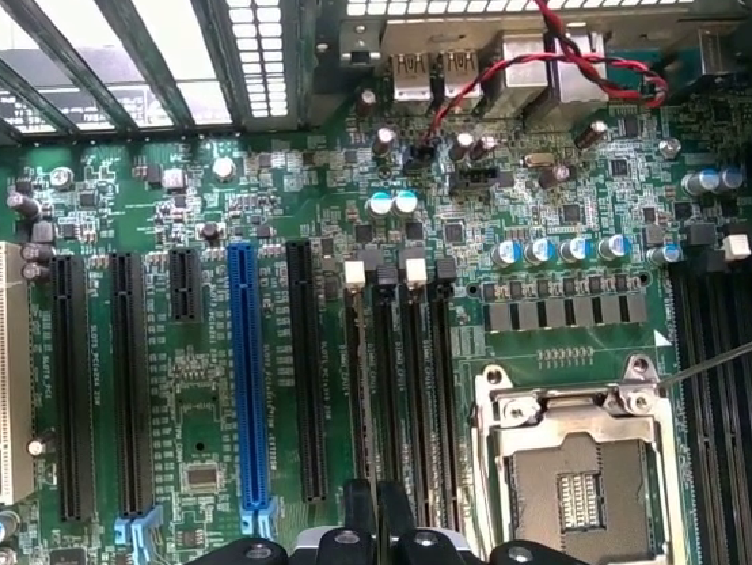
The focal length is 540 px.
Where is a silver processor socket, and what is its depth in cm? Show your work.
Location: (577, 486)
Endpoints: (475, 491), (677, 477)
Apparent size = √((677 - 475)² + (491 - 477)²) = 202 px
Actual size ≈ 7.6 cm
Distance = focal length · actual size / apparent size = 540 · 7.6 / 202 = 20.3 cm
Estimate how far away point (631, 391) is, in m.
0.194
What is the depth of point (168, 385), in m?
0.190
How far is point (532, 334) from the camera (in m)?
0.198
